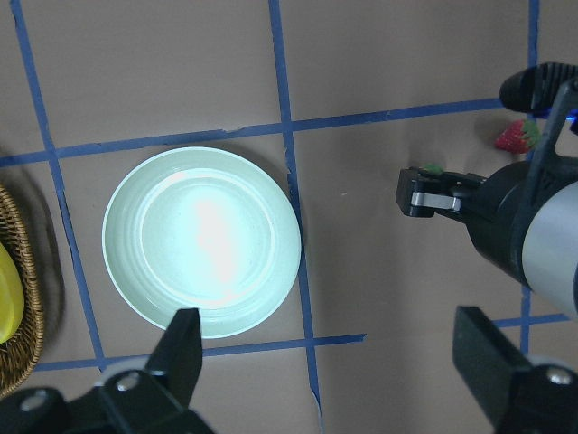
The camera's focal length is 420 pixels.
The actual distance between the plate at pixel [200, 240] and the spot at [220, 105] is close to 0.137 m.
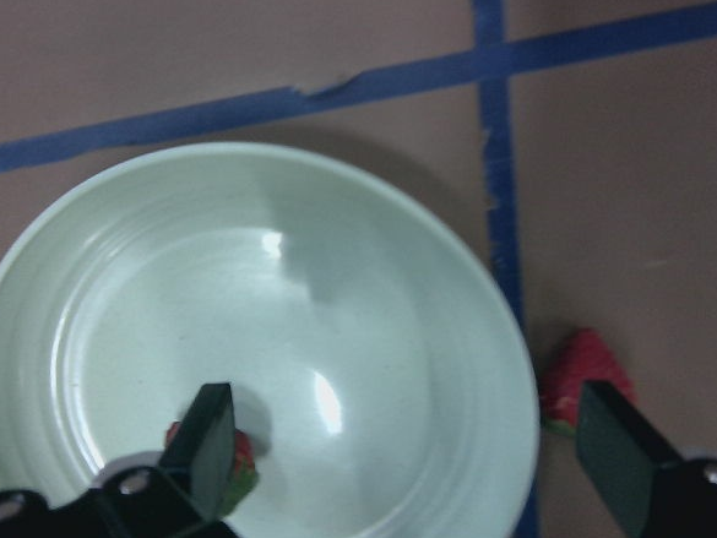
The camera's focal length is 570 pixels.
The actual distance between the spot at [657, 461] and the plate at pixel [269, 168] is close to 0.127 m.
